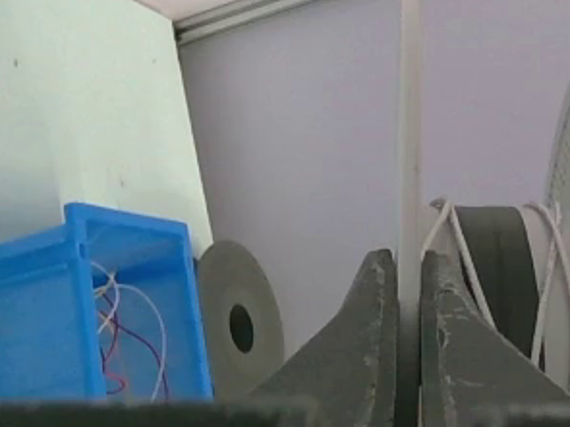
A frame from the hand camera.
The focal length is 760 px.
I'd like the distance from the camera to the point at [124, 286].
72 centimetres
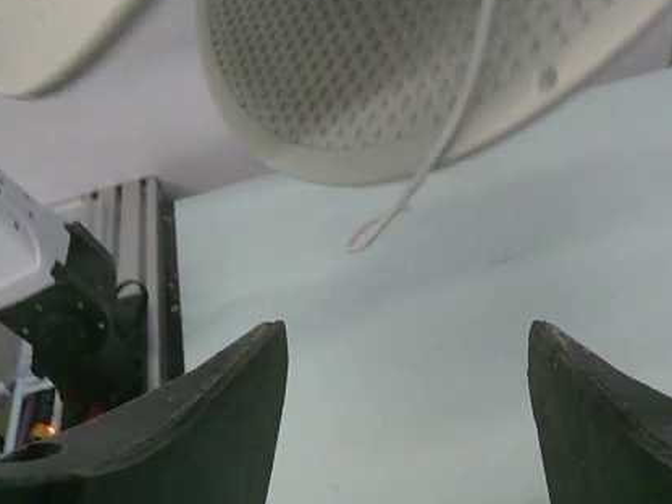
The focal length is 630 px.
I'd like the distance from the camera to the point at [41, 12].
12 centimetres
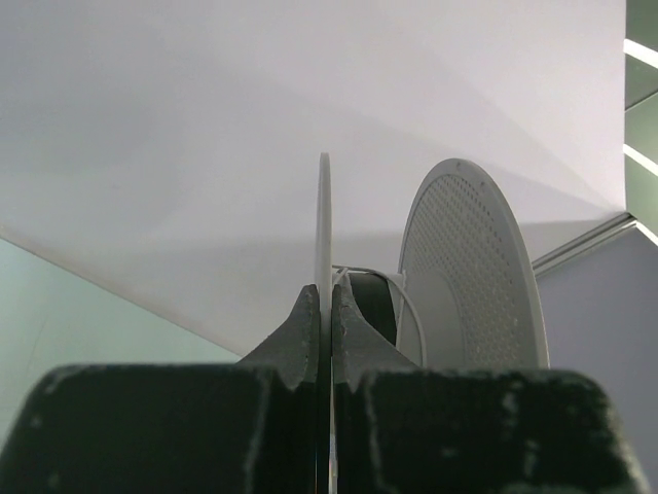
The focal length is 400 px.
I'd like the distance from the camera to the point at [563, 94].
66 centimetres
